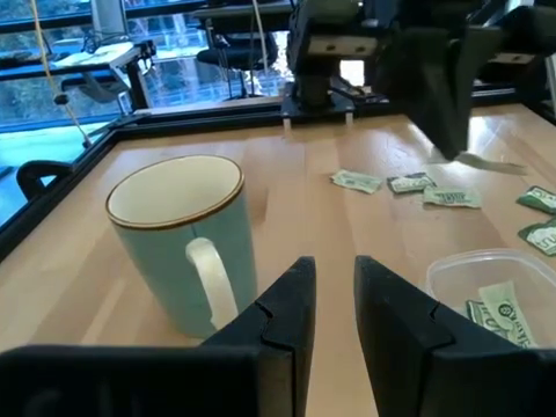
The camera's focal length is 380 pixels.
The spot at pixel (302,74) lies at roughly 26.5 centimetres from the camera.
The estimated depth of the spot at pixel (174,144) from the camera is 65.5 centimetres.
Depth-wise, the spot at pixel (432,173) exceeds the spot at pixel (111,306) by 12.2 centimetres.
